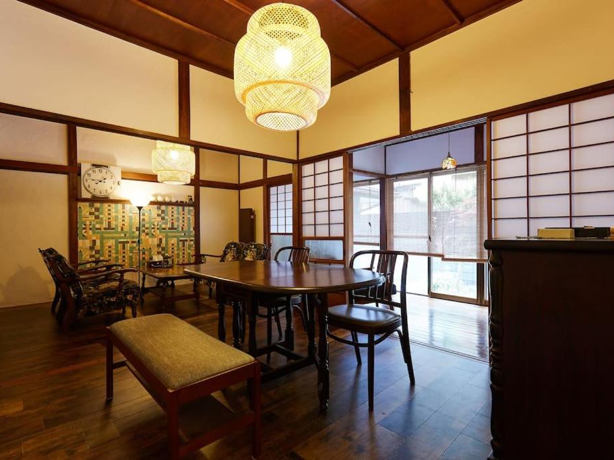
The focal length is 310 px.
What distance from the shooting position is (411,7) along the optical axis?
8.64ft

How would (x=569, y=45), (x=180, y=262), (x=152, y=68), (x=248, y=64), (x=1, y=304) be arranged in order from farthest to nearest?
1. (x=180, y=262)
2. (x=1, y=304)
3. (x=152, y=68)
4. (x=569, y=45)
5. (x=248, y=64)

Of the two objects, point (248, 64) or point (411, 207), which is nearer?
point (248, 64)

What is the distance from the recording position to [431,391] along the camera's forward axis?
2101 millimetres

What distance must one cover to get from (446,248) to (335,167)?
229 cm

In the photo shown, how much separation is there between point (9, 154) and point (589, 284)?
6.32 metres

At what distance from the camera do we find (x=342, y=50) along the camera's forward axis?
3249 mm

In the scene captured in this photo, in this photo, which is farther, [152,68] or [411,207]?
[411,207]

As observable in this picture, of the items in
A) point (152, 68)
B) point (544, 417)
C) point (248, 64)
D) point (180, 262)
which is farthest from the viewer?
point (180, 262)

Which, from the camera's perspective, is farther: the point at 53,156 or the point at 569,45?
the point at 53,156

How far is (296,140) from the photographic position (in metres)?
4.47

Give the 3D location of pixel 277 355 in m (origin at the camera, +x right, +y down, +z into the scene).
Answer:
(-0.26, 1.10, 2.69)

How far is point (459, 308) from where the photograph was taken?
441 cm

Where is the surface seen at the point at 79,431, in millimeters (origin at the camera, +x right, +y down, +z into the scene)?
(-1249, 1104, 1653)

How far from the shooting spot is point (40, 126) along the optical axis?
4.60 meters

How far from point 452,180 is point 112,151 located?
5.71 meters

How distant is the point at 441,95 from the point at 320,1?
1366 mm

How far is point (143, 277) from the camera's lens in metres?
5.08

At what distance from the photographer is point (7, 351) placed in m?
2.74

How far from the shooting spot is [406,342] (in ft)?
7.22

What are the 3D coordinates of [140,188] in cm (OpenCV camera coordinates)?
(-310, -78, 565)

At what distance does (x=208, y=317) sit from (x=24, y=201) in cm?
340

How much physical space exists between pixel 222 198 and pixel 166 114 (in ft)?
12.4
